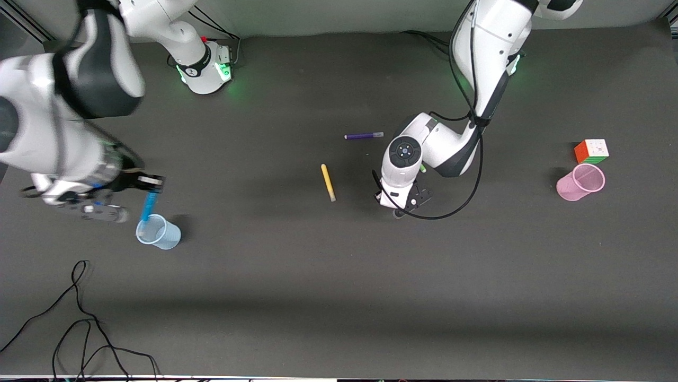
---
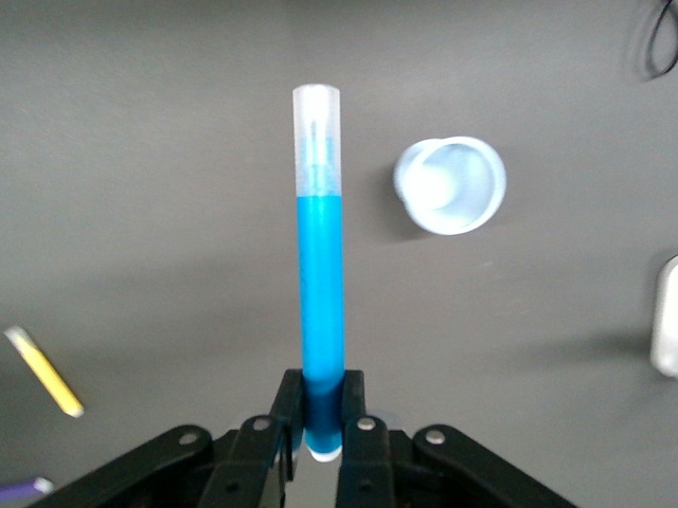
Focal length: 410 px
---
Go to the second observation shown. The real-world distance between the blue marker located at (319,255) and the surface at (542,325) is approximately 49.1 cm.
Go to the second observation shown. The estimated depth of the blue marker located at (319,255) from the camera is 13.6 cm.
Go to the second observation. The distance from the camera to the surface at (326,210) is 13.6 cm.
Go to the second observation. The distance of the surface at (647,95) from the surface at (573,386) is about 37.9 cm.
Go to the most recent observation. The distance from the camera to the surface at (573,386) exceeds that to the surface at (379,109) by 11.5 cm.
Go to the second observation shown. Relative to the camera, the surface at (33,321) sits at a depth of 49.9 cm.
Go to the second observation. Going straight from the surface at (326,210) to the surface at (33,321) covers 53.0 cm.
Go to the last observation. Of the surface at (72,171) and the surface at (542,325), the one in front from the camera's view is the surface at (72,171).
